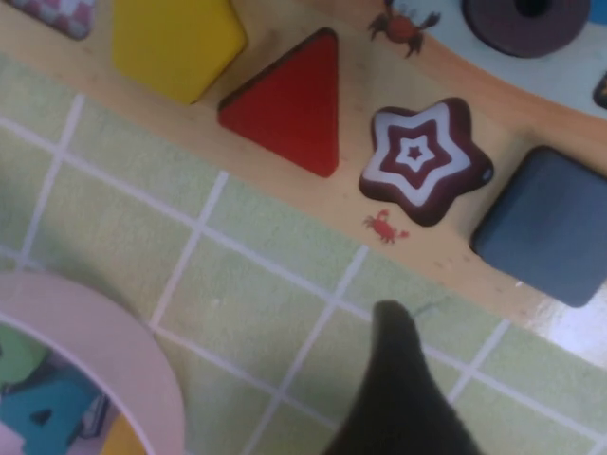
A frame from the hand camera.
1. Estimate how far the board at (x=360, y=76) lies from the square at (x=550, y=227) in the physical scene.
7 centimeters
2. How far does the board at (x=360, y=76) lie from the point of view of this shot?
16 centimeters
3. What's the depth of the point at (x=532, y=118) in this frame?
16 centimeters
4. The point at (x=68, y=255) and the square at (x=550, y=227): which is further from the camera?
the point at (x=68, y=255)
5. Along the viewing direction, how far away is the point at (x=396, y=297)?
18 centimeters
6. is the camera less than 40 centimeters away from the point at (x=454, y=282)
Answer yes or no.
yes
